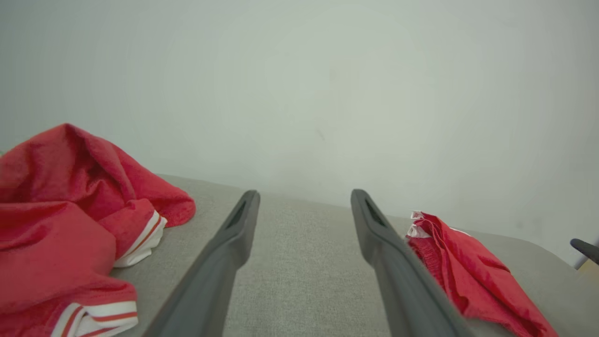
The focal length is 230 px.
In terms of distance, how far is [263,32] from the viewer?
545 millimetres

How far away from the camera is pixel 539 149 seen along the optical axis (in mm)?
731

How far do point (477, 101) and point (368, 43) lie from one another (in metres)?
0.376

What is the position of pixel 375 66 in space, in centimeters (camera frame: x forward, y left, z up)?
(59.8, -19.9, 29.6)

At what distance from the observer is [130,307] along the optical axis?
0.156 metres

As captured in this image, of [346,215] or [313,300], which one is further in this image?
[346,215]

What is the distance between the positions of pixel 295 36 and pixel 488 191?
31.42 inches

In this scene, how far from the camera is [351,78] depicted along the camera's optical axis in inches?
23.74

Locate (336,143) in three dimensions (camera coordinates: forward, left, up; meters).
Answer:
(0.658, -0.105, 0.100)

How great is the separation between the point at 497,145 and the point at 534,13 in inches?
14.77

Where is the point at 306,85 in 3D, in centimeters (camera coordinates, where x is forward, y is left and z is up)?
(59.7, -1.8, 24.3)

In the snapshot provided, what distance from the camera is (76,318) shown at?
0.153 meters

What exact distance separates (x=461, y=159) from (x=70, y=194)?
2.902 feet

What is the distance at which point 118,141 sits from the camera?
601mm

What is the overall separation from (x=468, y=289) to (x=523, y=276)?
25.3 centimetres

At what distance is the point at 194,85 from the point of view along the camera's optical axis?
56.8 cm

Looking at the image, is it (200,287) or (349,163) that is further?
(349,163)

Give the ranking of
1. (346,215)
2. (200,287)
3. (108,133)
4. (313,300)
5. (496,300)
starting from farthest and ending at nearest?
(108,133) → (346,215) → (496,300) → (313,300) → (200,287)

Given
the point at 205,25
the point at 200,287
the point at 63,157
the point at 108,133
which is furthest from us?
the point at 108,133

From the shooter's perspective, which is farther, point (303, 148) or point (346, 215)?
point (303, 148)

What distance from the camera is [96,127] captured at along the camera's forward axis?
58.4cm

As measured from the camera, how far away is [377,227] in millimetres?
80

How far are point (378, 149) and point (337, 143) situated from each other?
0.418ft
